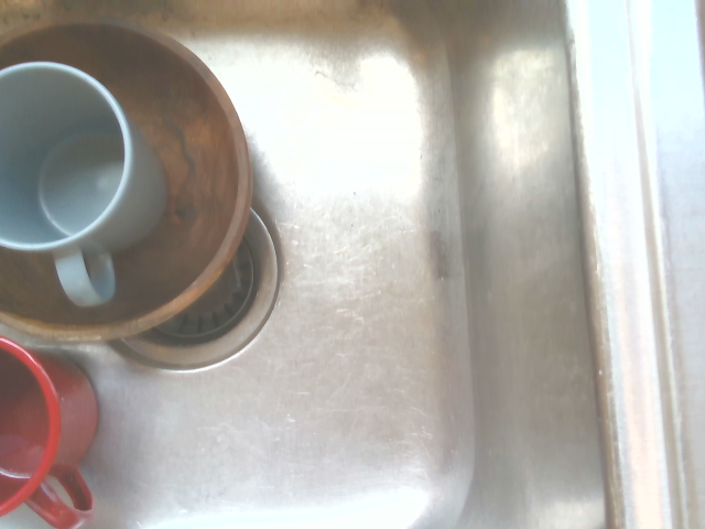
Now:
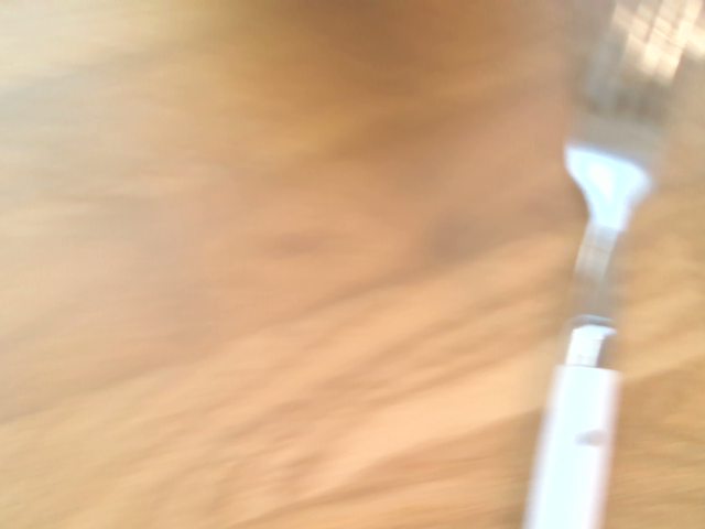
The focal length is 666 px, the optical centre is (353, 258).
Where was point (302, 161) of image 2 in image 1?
out of view
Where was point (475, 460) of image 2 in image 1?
out of view
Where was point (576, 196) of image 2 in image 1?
out of view
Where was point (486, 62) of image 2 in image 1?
out of view
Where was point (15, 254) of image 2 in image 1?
out of view
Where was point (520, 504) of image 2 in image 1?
out of view
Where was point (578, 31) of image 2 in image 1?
out of view
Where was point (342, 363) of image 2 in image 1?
out of view
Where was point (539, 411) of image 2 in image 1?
out of view
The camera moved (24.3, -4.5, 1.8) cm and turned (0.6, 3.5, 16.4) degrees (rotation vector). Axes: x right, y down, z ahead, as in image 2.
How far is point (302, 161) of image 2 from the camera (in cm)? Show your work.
Same point in image 1: out of view, so can't triangulate
Depth ≈ 19.7 cm
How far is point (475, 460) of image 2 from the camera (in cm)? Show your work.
Same point in image 1: out of view, so can't triangulate
Depth ≈ 19.0 cm
